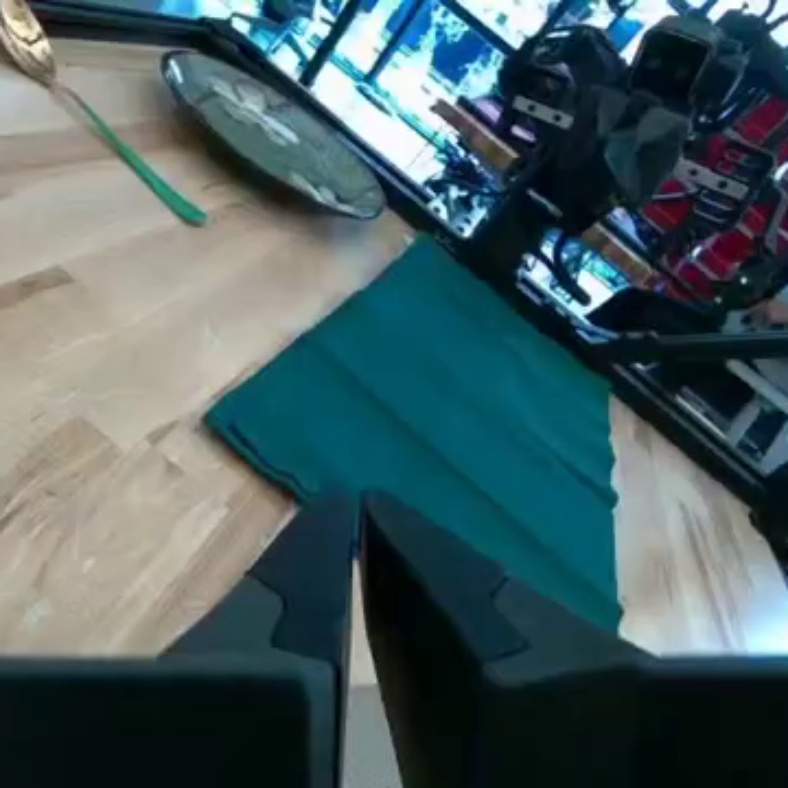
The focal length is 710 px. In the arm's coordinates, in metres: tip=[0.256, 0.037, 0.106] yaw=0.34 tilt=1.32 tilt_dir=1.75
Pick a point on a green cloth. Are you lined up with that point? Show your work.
Green cloth: at (421, 403)
Going straight down, the gripper lands: below the image
Error right in the image ≈ 0.156 m
Error up in the image ≈ 0.279 m
Image right, in the arm's axes = (cos(yaw), sin(yaw)) = (cos(0.34), sin(0.34)) = (0.943, 0.333)
Image up, in the arm's axes = (-sin(yaw), cos(yaw)) = (-0.333, 0.943)
Move = error right * image right + error up * image up = 0.156 * (0.943, 0.333) + 0.279 * (-0.333, 0.943) = (0.054, 0.315) m
New position = tip + move = (0.256, 0.037) + (0.054, 0.315) = (0.310, 0.352) m
Length of the move = sqrt(0.054^2 + 0.315^2) = 0.320 m
Lined up (within 0.02 m)? 0.320 >= 0.02, so no
